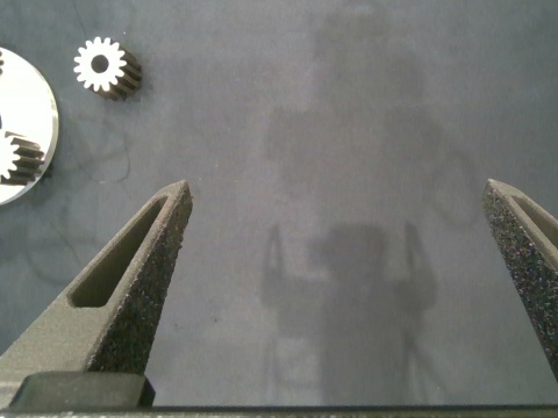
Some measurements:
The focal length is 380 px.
What's the z-distance of the white plate seen at (29, 116) from the camera in centimeters? Reply in plain English. Answer: Looking through the camera, the white plate seen at (29, 116) is about 32.3 centimeters away.
How much distance lies between the white plate seen at (29, 116) and the smaller gear seen at (105, 66), point to point in centimeters? Reply in plain English. Answer: As the crow flies, the white plate seen at (29, 116) to the smaller gear seen at (105, 66) is 8.0 centimeters.
What is the true 3D distance from pixel (40, 53) to pixel (209, 95) in centimeters? Reply in plain English. Answer: distance from pixel (40, 53) to pixel (209, 95) is roughly 15.6 centimeters
What's the range from the camera to the smaller gear seen at (105, 66) in centimeters? Reply in plain English. Answer: The smaller gear seen at (105, 66) has a depth from the camera of 30.6 centimeters.
When you look at this photo, can you tell me which of the two, pixel (396, 80) or pixel (40, 53), is positioned farther away from the camera that took it? Reply in plain English. Answer: When pixel (396, 80) and pixel (40, 53) are compared by camera distance, the farther is pixel (40, 53).
i need the depth for pixel (286, 386)
Use centimeters. Reply in plain English. Answer: Pixel (286, 386) is at a depth of 29.3 centimeters.
